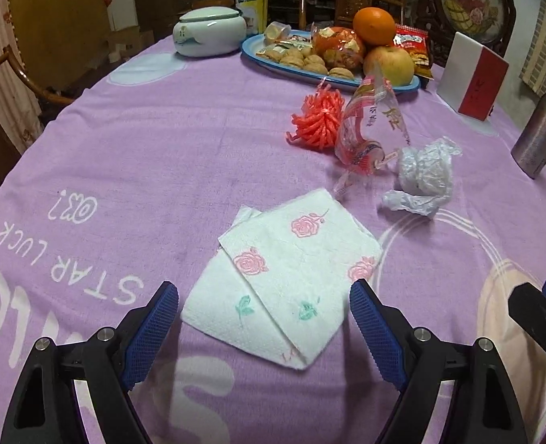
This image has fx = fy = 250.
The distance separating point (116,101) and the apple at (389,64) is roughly 38.7 centimeters.
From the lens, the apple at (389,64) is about 27.5 centimeters away.
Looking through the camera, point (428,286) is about 14.0 centimeters away.
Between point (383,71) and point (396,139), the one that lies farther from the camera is point (383,71).
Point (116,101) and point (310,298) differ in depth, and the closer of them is point (310,298).
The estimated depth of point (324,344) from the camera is 11.4 centimeters.
